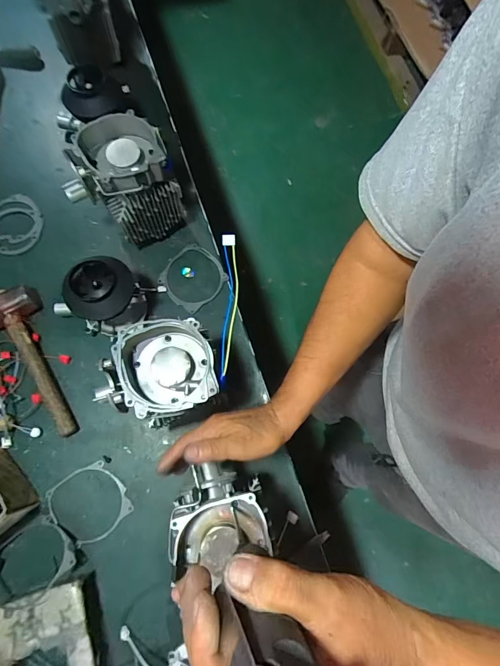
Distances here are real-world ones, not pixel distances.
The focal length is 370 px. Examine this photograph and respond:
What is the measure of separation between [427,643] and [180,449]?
29.3 cm

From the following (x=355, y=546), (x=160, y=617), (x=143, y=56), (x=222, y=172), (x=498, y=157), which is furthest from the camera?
(x=222, y=172)

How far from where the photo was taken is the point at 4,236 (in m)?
0.73

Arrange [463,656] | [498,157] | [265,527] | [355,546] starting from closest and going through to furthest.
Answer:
1. [498,157]
2. [463,656]
3. [265,527]
4. [355,546]

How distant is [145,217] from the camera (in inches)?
25.55

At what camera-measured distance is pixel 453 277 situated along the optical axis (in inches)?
9.06

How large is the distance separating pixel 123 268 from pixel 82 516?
16.09 inches

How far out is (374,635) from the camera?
0.668 feet

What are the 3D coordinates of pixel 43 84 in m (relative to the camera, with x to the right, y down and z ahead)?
(-0.476, -0.576, 0.860)

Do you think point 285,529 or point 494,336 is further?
point 285,529

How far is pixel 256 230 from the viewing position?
5.186 ft

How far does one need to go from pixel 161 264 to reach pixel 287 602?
642 mm

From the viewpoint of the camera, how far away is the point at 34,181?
2.526 feet

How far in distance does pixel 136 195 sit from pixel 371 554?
4.414 ft

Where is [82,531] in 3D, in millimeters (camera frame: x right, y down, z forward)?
(-268, 319, 597)

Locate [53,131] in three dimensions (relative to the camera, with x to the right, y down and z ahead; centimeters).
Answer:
(-42.5, -43.8, 80.6)

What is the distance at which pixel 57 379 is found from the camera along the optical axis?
65.3 centimetres

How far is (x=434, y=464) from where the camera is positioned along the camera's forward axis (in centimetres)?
31.4

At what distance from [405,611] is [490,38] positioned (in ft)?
1.06

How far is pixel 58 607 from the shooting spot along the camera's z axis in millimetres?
515

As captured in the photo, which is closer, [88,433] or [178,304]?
[88,433]

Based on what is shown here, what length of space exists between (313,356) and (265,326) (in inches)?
40.16

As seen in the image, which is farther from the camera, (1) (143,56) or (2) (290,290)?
(2) (290,290)
